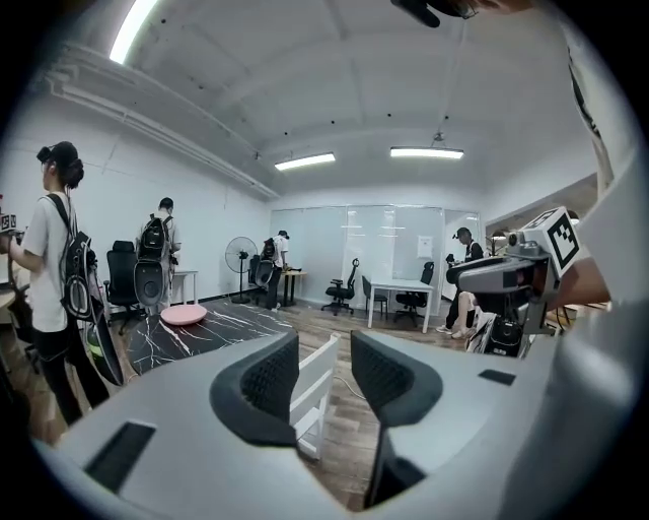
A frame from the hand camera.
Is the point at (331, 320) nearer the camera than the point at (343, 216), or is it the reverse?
It looks like the point at (331, 320) is nearer.

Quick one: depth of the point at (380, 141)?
The camera is 8.6ft from the point at (380, 141).

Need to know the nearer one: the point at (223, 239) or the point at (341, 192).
It looks like the point at (223, 239) is nearer.

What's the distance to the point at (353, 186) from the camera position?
It's 11.2ft away.

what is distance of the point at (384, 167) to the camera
10.5ft or so.

